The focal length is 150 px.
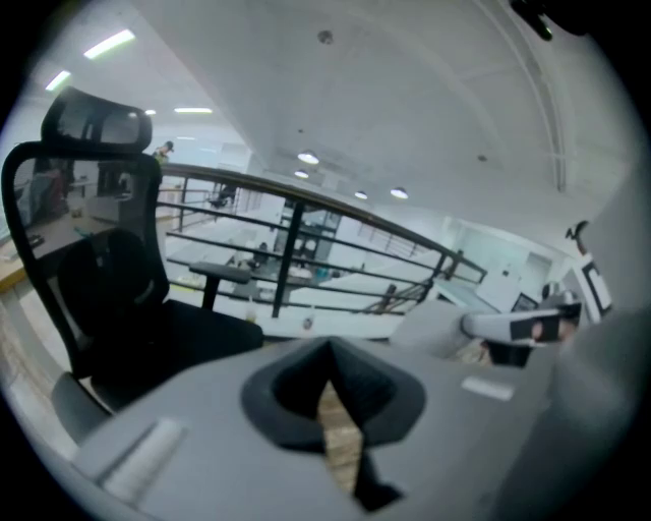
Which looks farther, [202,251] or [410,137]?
[410,137]

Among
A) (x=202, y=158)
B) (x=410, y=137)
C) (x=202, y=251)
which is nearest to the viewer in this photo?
(x=202, y=251)

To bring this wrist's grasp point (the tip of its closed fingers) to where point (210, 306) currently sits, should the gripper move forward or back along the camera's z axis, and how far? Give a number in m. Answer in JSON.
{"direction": "forward", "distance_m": 0.421}

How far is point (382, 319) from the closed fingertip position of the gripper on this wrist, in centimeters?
155.0

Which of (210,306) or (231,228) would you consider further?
(231,228)

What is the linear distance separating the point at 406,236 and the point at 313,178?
587.8 centimetres

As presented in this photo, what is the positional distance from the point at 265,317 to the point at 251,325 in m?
0.541

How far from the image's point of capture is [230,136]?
3259 mm

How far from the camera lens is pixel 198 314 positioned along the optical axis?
1.562 ft

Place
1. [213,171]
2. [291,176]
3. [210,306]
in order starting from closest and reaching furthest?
[210,306] → [213,171] → [291,176]

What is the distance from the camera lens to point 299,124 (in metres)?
3.119

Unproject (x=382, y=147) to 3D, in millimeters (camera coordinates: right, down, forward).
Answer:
(1432, -2933, 3253)

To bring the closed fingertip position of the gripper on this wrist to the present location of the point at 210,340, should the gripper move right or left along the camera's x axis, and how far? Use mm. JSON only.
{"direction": "left", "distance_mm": 405}

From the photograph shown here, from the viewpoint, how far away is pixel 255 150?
3.573m

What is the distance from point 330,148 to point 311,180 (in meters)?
2.026

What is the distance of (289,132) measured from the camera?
3477 mm

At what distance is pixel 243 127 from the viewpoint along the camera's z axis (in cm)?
235.3

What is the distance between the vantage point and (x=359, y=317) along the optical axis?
1.372m

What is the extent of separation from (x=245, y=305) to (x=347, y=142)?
4530 mm

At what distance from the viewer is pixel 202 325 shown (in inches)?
17.67

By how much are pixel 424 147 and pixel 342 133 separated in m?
2.032

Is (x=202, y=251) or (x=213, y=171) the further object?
(x=202, y=251)

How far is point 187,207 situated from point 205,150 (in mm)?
4991

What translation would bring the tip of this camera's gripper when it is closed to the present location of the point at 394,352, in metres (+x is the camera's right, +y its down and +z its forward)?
(0.028, -0.005, -0.040)

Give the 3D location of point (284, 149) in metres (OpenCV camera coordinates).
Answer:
(-1.409, -3.747, 4.328)

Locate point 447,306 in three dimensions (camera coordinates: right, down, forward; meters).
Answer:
(0.150, 0.056, 0.159)

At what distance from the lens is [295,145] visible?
4050 millimetres
